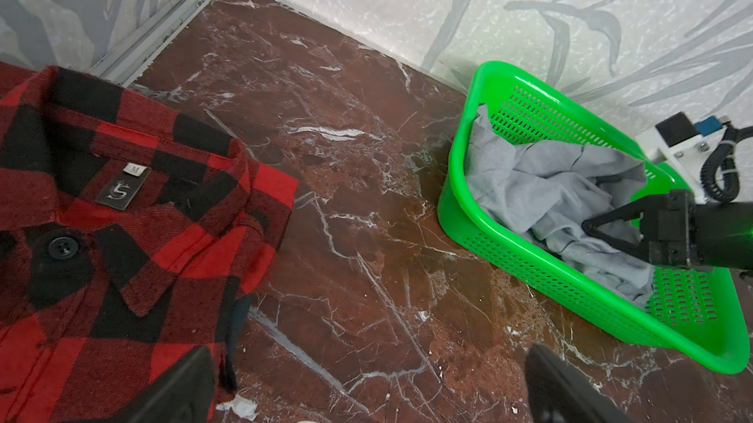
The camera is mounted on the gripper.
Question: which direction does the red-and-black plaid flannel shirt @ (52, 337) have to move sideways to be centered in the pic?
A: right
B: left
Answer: A: right

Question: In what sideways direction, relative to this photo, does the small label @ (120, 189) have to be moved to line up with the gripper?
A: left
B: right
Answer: B: right

